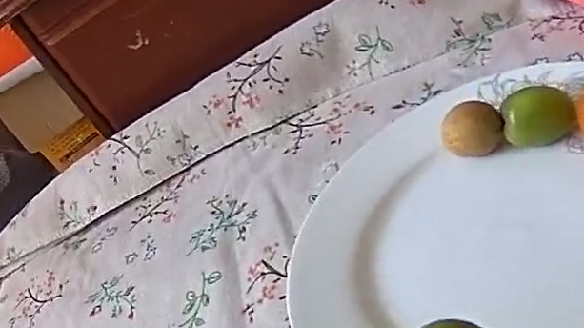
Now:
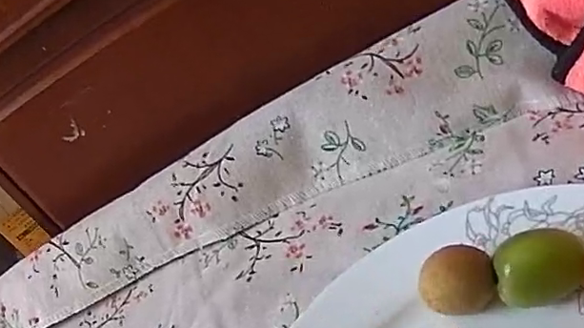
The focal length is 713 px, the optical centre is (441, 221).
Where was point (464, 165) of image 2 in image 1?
[475, 59]
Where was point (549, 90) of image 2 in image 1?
[544, 1]
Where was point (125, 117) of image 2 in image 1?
[185, 27]
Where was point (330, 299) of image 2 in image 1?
[368, 152]
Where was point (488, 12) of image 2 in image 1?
out of view
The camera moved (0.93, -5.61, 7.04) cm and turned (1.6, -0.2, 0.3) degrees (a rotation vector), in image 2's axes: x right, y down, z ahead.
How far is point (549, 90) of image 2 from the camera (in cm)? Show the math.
In image 1: (544, 1)
Lens distortion: too large to triangulate
Estimated depth: about 34.6 cm
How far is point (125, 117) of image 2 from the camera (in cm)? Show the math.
In image 1: (185, 27)
Lens distortion: too large to triangulate
Estimated depth: about 36.9 cm
